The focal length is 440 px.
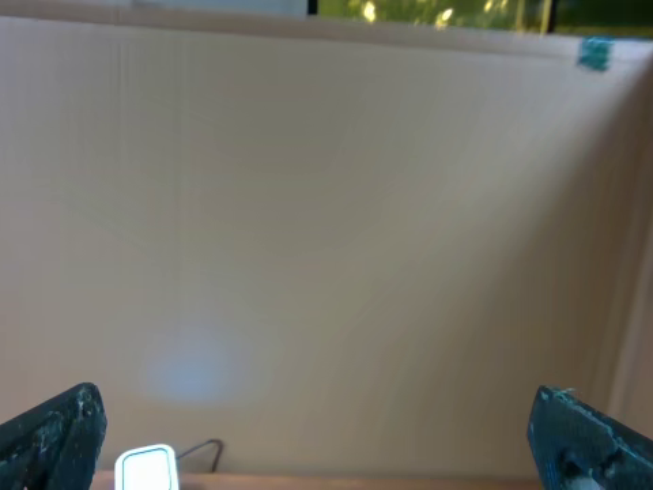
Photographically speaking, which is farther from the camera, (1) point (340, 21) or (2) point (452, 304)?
(2) point (452, 304)

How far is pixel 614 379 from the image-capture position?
80.2 centimetres

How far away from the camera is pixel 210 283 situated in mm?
738

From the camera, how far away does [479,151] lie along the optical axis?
717 mm

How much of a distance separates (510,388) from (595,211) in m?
0.344

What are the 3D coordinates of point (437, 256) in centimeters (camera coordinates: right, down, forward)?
(18.7, 1.9, 74.9)

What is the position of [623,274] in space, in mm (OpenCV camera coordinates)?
(515, 51, 769)

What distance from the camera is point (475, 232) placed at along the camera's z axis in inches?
29.34

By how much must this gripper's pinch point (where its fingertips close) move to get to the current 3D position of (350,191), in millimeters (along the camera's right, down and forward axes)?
(41, -122, 624)

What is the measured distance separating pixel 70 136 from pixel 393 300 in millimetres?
586

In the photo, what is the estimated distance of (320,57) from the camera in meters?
0.673

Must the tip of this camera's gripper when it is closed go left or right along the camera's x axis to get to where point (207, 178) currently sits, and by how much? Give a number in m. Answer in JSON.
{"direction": "left", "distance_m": 0.188}

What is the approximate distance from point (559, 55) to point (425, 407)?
0.631m

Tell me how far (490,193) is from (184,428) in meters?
0.674

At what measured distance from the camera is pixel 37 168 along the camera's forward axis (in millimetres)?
683

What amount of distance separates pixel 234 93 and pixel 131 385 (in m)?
0.531

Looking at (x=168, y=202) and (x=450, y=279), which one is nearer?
(x=168, y=202)

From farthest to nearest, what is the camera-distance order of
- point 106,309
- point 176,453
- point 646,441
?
point 176,453 > point 106,309 > point 646,441

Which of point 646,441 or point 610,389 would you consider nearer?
point 646,441

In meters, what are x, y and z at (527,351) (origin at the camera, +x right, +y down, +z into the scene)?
(0.360, 0.191, 0.796)

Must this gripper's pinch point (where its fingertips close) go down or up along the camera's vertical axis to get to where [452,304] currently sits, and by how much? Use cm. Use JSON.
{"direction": "down", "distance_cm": 6.8}

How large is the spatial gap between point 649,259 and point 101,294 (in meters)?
0.914

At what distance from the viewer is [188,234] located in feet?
2.358

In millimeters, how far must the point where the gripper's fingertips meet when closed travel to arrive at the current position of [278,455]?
802

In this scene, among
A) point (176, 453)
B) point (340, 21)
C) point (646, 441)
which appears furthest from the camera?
point (176, 453)

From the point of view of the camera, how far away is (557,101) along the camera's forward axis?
2.319 feet

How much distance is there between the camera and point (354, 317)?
0.763m
